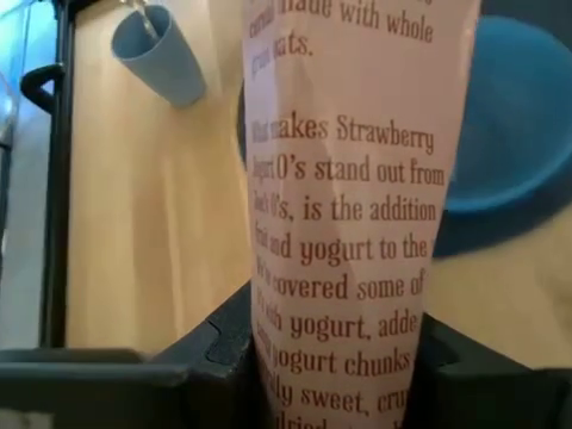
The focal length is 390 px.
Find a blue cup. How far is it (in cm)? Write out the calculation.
Location: (162, 63)
Edge pixels: (135, 73), (186, 44)
Size in the image = √((186 - 135)² + (73 - 44)²) = 59 px
Physical size ≈ 6.6 cm
Distance from the camera = focal length · physical size / size in the image = 390 · 6.6 / 59 = 43.6 cm
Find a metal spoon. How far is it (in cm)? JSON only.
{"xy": [149, 25], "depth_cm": 43.3}
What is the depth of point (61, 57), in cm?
60.0
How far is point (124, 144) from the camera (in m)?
0.512
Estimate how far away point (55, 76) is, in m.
0.581
